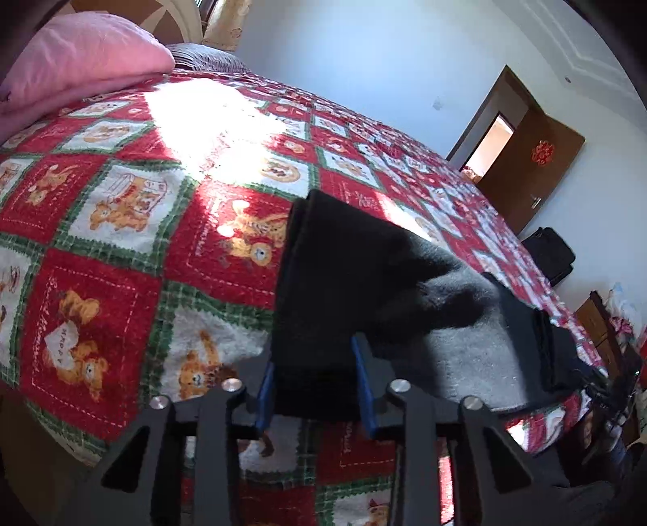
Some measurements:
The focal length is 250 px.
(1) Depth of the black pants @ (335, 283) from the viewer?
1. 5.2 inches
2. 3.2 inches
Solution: 1
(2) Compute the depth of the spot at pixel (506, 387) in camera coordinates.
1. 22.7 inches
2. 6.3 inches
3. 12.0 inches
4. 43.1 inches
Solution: 2
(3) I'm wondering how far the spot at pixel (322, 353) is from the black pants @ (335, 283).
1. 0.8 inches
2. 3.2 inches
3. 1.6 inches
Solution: 3
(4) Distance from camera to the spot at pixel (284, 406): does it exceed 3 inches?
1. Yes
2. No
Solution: 1
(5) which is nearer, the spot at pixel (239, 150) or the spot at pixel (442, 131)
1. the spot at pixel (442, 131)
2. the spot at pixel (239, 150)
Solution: 2
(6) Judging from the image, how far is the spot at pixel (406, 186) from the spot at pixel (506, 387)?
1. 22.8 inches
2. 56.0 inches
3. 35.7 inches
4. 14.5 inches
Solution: 4
